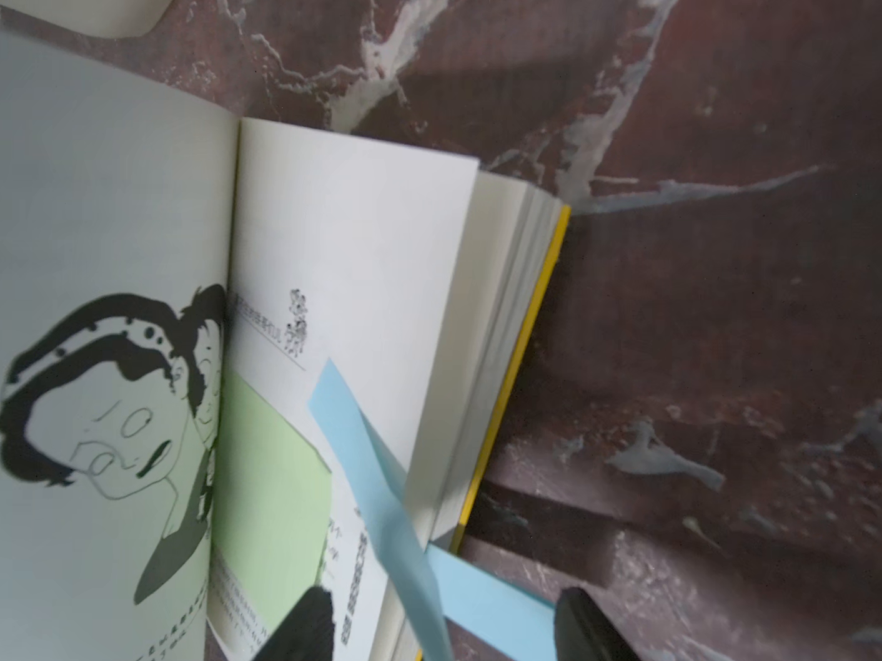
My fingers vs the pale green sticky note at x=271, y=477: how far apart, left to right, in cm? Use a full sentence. The TCP must translate sideways to align with the pale green sticky note at x=271, y=477, by 6.1 cm left.
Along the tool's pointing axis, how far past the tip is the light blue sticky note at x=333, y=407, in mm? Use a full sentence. The axial distance from the jaws to the light blue sticky note at x=333, y=407 is 40 mm.
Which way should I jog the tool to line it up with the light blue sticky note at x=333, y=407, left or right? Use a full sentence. The side of the gripper that the light blue sticky note at x=333, y=407 is on is the left.
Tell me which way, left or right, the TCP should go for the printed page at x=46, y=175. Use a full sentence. From the hand's current position, the printed page at x=46, y=175 is to the left.
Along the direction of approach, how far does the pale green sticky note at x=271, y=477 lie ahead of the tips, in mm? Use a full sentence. Measured along the approach axis, the fingertips are short of the pale green sticky note at x=271, y=477 by 53 mm.
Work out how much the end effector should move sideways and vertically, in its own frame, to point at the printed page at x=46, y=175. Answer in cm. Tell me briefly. The gripper should go 8.8 cm left and 8.2 cm up.
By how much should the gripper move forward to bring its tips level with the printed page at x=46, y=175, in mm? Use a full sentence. Only counting the approach direction, the printed page at x=46, y=175 is forward of the fingertip plane by 37 mm.
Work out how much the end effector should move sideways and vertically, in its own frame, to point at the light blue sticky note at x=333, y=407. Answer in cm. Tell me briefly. Shift 3.2 cm left and 2.5 cm up.
